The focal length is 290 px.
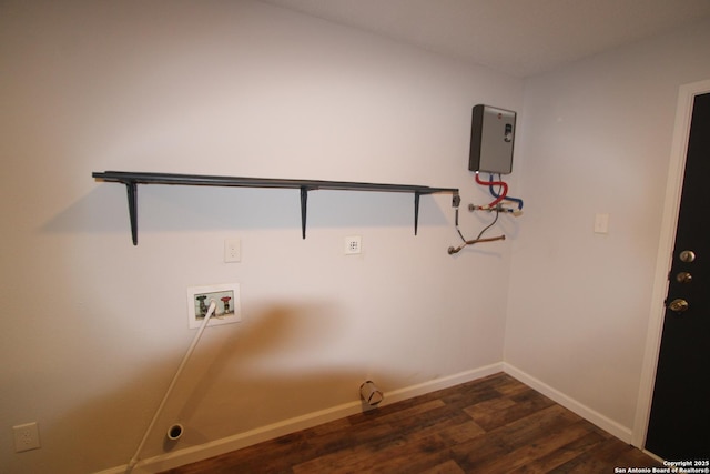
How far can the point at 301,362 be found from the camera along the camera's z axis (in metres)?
1.64

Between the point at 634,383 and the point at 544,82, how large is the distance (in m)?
1.97

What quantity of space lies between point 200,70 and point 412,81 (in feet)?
3.77

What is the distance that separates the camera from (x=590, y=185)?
5.94 ft

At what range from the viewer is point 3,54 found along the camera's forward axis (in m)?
1.03

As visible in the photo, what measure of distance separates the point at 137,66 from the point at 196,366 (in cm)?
136

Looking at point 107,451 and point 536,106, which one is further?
point 536,106

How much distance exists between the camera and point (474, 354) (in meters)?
2.23

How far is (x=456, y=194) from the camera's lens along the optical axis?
1.91 m

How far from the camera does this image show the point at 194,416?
143 centimetres

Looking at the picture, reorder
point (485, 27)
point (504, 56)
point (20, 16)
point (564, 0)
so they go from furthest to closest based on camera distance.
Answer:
1. point (504, 56)
2. point (485, 27)
3. point (564, 0)
4. point (20, 16)

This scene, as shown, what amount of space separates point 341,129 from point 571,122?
1537 mm

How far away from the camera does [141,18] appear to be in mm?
1188

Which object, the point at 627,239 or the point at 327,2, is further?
the point at 627,239

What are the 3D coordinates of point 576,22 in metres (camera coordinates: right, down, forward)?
(1.11, -1.07, 1.45)

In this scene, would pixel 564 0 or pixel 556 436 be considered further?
pixel 556 436

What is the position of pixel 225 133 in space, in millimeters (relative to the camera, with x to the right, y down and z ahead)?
(-608, -485, 1360)

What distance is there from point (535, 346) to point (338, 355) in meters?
1.50

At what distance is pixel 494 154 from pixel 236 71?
1.64 metres

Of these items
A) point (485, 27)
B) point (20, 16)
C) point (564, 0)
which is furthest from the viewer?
point (485, 27)

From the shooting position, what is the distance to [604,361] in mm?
1761

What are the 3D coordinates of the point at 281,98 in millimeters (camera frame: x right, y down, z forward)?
(-368, -692, 1443)

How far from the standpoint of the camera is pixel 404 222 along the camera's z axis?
1.83m
